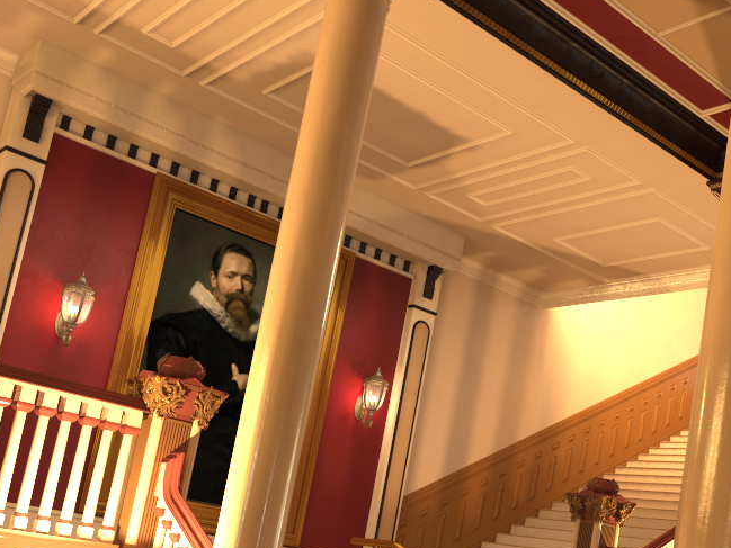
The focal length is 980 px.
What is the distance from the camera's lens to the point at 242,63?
354 inches

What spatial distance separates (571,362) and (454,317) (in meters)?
2.36

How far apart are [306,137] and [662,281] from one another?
26.0 feet

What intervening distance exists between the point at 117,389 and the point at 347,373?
280cm

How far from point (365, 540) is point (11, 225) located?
14.3ft

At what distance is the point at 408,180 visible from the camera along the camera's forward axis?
1085 centimetres

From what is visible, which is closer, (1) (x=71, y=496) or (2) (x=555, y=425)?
(1) (x=71, y=496)

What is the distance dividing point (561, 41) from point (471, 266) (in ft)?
19.6

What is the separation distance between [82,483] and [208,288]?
236cm

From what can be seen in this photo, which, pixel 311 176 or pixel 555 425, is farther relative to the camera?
pixel 555 425

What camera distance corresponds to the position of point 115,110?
9.70 meters

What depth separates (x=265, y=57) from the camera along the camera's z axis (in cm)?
887

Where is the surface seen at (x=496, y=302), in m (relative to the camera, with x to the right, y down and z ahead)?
(1.79, 0.39, 13.30)

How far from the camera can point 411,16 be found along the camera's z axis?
25.5 ft

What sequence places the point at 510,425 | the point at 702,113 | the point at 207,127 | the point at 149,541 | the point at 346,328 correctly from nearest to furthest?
the point at 149,541
the point at 702,113
the point at 207,127
the point at 346,328
the point at 510,425

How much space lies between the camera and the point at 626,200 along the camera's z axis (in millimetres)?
10252

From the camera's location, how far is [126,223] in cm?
1001

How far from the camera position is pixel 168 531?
5.70m

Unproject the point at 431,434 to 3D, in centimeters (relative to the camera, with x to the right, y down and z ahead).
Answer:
(88, 205, 1235)

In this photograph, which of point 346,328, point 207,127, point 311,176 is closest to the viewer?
point 311,176

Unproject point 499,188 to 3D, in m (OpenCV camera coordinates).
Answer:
(1.41, -0.89, 10.51)

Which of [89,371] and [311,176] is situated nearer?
[311,176]

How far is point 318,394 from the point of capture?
11.0 m
